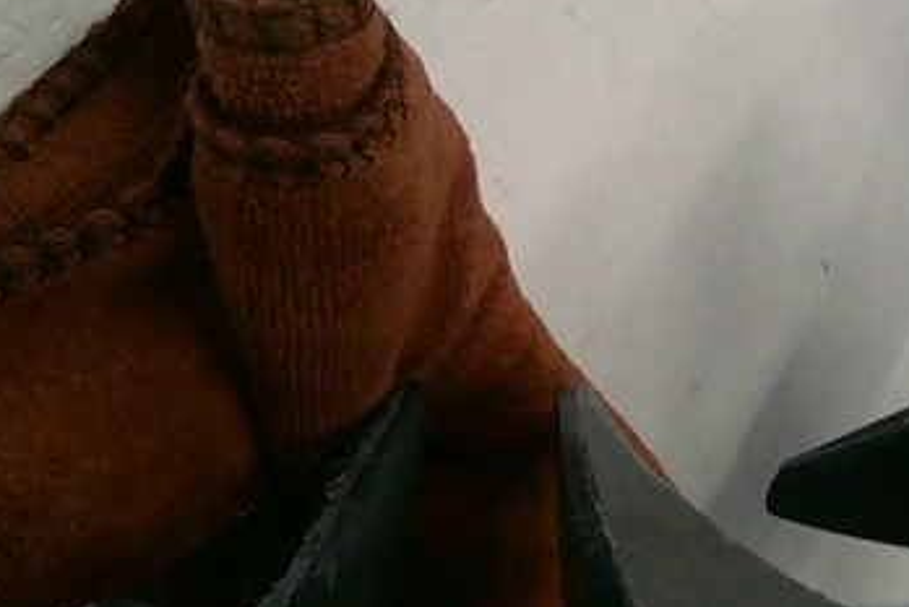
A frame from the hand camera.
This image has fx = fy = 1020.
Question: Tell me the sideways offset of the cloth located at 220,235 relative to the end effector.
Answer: 2.8 cm to the left, approximately.

